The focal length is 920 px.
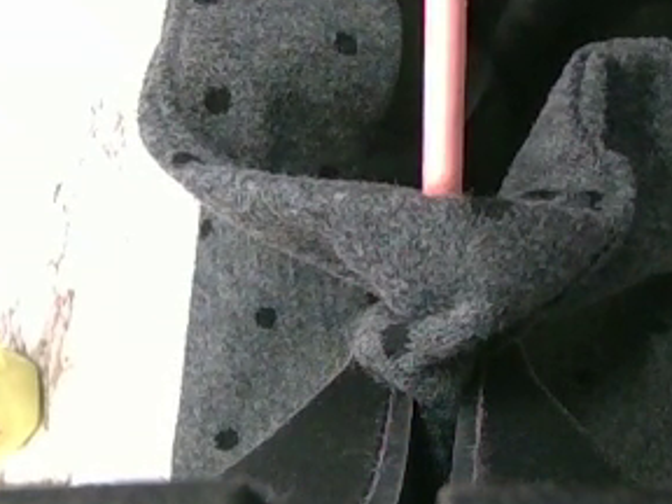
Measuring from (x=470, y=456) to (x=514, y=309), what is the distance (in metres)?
0.019

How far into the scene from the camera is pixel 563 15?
15.9 cm

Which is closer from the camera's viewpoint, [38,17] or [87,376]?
[87,376]

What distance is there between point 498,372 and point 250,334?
66mm

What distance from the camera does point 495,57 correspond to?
6.21 inches

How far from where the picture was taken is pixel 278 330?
0.520ft

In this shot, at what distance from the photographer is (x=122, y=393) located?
517 mm

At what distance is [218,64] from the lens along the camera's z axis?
0.437 feet

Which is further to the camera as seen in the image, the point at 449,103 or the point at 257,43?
the point at 257,43

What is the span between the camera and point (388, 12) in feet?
0.481

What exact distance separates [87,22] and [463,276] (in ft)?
1.705

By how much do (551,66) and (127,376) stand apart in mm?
398

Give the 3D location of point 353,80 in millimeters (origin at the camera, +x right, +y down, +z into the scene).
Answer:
(3, -26, 141)

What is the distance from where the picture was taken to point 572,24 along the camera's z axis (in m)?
0.160

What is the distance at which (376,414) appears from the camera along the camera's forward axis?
9.6 cm

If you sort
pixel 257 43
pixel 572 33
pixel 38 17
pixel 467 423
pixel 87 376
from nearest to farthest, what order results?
pixel 467 423
pixel 257 43
pixel 572 33
pixel 87 376
pixel 38 17

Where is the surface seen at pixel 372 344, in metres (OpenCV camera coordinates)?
(0.004, 0.010, 0.099)

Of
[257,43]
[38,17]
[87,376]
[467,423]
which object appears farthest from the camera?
[38,17]

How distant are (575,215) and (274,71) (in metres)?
0.056

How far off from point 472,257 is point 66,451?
48.4cm

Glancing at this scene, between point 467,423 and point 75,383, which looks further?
point 75,383

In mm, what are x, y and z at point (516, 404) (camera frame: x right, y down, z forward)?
(19, 16, 96)

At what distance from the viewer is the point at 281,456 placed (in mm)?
87
